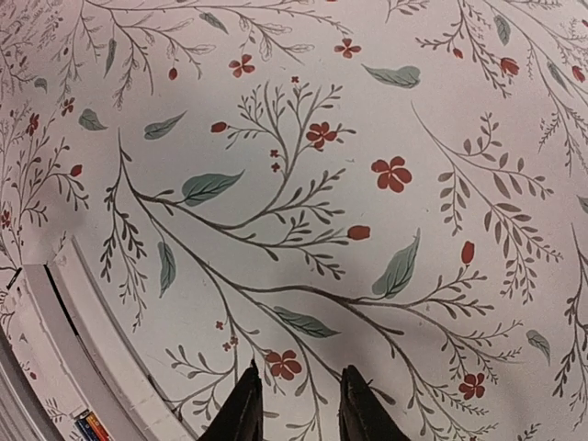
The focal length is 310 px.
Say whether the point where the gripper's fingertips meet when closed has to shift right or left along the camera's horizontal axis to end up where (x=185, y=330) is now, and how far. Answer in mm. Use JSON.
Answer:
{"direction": "left", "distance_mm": 54}

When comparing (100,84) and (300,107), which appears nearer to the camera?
(300,107)

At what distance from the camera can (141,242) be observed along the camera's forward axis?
146mm

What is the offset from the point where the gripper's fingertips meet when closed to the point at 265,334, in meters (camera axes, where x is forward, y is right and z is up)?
(0.038, -0.014, 0.001)

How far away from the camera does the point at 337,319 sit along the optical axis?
12.7cm

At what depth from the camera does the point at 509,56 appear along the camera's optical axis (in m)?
0.125

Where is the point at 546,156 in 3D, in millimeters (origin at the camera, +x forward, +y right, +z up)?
(117, 123, 30)

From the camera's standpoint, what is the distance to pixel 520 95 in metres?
0.122

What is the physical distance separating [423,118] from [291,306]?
0.102m

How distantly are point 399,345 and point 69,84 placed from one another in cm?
26.3

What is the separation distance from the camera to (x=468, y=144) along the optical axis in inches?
4.92

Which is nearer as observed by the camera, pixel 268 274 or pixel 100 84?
pixel 268 274

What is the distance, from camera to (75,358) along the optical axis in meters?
0.133

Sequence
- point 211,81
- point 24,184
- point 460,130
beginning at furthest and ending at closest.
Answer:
point 24,184 > point 211,81 > point 460,130

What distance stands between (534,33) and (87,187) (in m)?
0.279

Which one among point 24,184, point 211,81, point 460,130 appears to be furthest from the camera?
point 24,184

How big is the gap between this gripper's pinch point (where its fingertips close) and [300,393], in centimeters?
4.1

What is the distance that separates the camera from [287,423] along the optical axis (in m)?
0.124

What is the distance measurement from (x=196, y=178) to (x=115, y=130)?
0.220 ft

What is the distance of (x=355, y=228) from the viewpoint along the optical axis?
0.130 metres

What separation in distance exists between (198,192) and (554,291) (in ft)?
0.583

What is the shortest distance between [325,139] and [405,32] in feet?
0.245

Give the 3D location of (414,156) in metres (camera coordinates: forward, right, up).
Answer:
(0.129, 0.052, 0.027)

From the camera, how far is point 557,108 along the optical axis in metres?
0.118

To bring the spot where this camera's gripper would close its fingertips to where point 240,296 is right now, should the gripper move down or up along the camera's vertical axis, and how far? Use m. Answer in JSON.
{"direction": "up", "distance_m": 0.018}

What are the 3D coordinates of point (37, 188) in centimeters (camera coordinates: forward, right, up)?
(16.6, -17.9, 2.1)

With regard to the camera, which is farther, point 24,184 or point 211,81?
point 24,184
